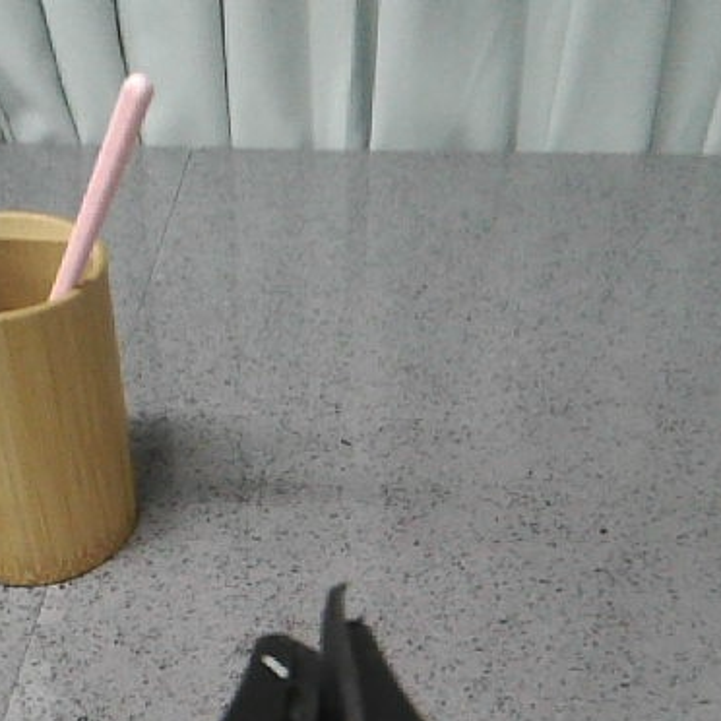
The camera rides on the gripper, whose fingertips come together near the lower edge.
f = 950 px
| finger alignment to the pink chopstick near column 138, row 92 | Left by 50 millimeters and up by 69 millimeters. |
| the cup sideways correction | Left by 104 millimeters. |
| the cup depth along approach from the fingertips | 217 millimeters. |
